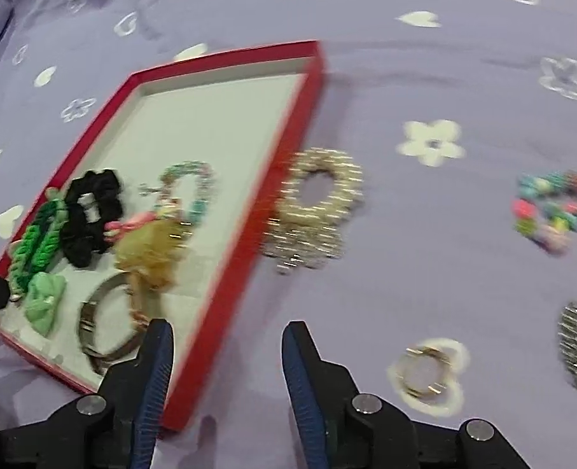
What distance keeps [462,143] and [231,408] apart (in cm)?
20.6

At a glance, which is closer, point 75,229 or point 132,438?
point 132,438

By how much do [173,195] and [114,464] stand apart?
0.735 ft

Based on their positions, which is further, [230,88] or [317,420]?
[230,88]

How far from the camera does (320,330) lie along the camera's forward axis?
188 millimetres

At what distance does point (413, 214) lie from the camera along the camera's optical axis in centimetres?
21.5

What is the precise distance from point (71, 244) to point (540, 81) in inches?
14.86

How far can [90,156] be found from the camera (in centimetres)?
32.4

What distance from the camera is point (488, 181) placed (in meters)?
0.21

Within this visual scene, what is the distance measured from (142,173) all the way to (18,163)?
7.41 inches

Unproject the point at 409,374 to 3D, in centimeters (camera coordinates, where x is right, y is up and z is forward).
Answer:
(5.7, -6.3, 16.6)

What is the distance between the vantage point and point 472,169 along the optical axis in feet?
0.72

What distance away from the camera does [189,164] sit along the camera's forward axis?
10.94 inches

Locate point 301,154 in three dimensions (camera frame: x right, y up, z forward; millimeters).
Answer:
(9, 52, 254)

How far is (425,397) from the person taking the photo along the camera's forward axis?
15.7 centimetres

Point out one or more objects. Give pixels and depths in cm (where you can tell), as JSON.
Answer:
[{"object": "pearl bracelet", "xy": [326, 188]}, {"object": "colourful bead bracelet", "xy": [555, 210]}, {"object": "ring", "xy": [425, 370]}, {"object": "silver brooch", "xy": [301, 249], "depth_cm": 21.7}]

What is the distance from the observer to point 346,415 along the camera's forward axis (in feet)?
0.25

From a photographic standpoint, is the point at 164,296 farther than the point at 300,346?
Yes
